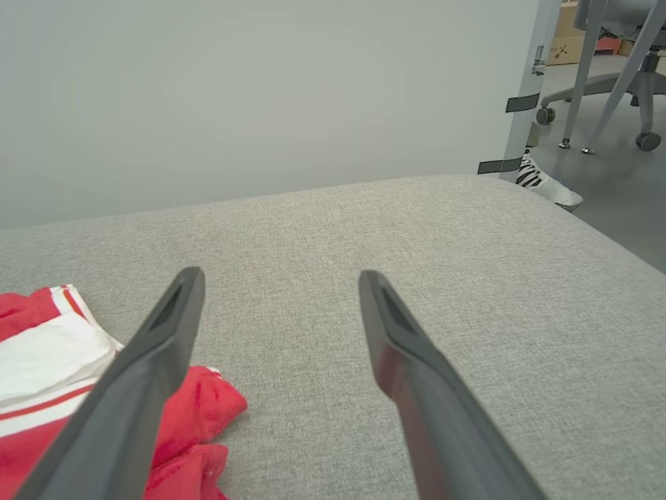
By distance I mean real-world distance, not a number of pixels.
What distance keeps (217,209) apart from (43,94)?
1.110 ft

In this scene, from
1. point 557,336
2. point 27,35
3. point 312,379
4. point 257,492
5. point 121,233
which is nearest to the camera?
point 257,492

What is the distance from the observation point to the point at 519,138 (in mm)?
625

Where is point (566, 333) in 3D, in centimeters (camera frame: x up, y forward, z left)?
(-4.8, 24.6, -13.3)

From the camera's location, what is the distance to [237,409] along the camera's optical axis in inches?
6.92

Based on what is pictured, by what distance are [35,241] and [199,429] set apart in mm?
289

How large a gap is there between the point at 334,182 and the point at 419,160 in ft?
0.431

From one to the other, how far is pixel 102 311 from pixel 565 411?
0.270 meters

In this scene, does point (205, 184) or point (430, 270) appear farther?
point (205, 184)

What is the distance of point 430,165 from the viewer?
0.621 m

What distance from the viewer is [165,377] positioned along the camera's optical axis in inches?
3.01

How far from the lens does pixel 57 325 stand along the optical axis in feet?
0.603

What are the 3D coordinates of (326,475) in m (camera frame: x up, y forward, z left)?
(-0.097, 0.168, 0.003)

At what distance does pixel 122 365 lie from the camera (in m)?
0.070

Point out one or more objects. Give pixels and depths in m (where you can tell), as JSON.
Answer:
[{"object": "striped shoe", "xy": [540, 182]}, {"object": "pale wall", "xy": [158, 80], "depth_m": 0.481}]

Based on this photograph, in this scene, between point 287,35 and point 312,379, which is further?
point 287,35

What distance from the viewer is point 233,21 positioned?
459mm

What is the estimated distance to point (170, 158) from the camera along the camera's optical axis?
0.546 metres
